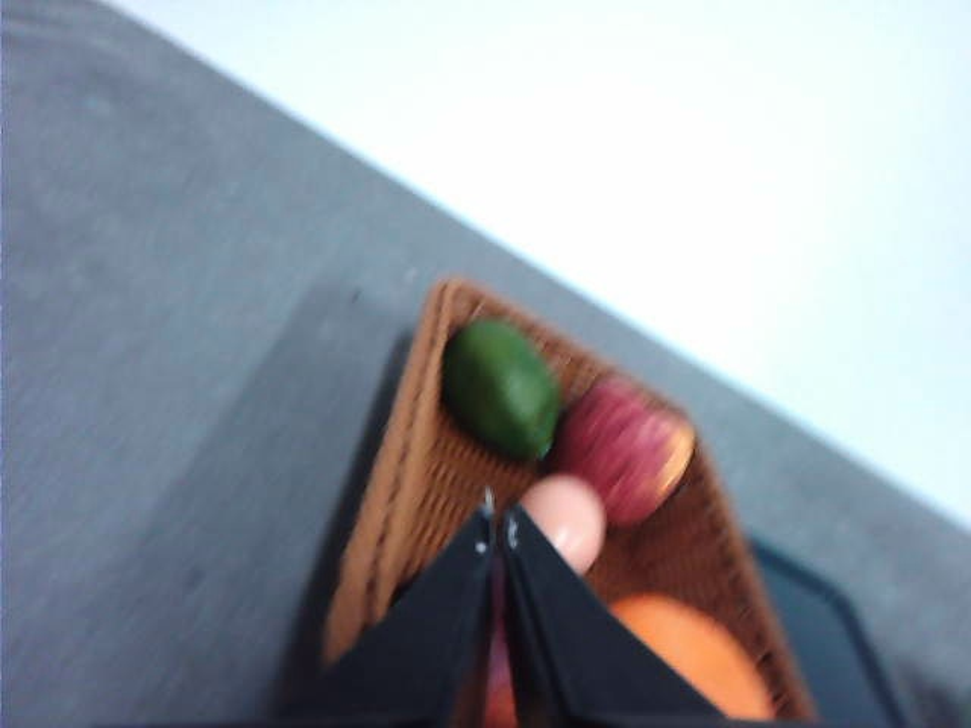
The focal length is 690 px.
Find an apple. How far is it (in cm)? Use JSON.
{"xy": [625, 449], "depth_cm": 35.8}
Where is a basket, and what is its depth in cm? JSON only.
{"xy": [398, 502], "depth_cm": 22.9}
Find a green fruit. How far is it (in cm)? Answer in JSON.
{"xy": [499, 387], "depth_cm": 36.4}
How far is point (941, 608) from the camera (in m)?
0.62
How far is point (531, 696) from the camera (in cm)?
8.8
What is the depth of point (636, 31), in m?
0.64
